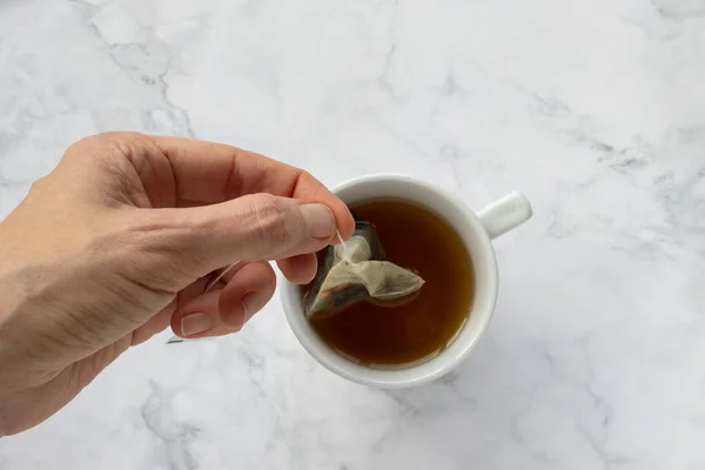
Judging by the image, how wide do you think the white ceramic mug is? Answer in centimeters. 8.2
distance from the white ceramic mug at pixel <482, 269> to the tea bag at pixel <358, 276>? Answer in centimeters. 4.9
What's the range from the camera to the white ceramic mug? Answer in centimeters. 45.0
